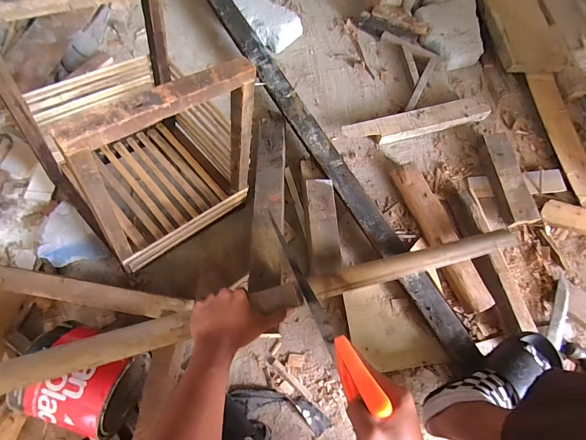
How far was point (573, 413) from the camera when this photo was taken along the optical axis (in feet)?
1.29

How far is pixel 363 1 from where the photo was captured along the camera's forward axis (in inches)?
38.19

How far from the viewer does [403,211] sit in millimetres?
762

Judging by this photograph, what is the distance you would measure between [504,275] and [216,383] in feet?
2.09

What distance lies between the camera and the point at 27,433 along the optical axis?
1.922ft

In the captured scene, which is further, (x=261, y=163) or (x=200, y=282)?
(x=261, y=163)

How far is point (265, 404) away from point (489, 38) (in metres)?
1.12

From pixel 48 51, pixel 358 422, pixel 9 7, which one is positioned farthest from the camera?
pixel 48 51

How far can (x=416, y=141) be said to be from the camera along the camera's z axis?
842 millimetres

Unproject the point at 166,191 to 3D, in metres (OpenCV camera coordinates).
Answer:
(-0.284, -0.064, 0.701)

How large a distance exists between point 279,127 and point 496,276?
0.60m

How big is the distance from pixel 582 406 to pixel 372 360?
0.32 meters

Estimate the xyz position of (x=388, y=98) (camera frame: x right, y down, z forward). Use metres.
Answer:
(0.267, -0.339, 0.870)

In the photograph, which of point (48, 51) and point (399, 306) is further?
point (48, 51)

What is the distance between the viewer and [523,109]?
2.840ft

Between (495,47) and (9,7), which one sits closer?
(9,7)

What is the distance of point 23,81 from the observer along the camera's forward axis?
0.78m

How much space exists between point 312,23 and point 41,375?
105.6 centimetres

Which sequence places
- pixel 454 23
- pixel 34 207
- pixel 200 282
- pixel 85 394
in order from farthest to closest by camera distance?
pixel 454 23 > pixel 34 207 > pixel 200 282 > pixel 85 394

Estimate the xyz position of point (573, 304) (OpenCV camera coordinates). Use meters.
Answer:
(0.624, 0.188, 0.694)

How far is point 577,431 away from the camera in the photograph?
0.38 m

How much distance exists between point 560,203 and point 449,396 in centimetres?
55.5

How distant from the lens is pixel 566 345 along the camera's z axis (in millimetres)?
683
